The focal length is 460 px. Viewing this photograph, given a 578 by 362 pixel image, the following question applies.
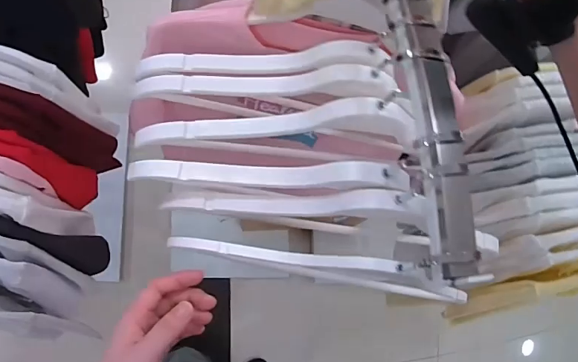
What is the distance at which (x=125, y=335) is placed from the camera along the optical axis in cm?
37.6

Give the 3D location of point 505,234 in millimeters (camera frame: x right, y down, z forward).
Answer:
(317, 79, 608)

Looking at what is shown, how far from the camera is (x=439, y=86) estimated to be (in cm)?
32.6

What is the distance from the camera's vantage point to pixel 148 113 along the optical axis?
0.729 meters

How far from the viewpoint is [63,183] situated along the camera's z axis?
1.868 ft

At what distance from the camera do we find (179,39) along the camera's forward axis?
0.547 m

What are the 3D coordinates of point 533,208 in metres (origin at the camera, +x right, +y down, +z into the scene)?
(0.357, 0.042, 0.595)

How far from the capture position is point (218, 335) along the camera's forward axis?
149.5 centimetres

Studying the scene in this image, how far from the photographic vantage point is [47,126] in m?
0.510

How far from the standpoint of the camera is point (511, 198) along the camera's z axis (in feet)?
2.013

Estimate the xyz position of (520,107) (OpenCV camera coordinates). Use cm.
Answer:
(36.1, -10.6, 63.5)

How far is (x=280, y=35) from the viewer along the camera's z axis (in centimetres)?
55.0
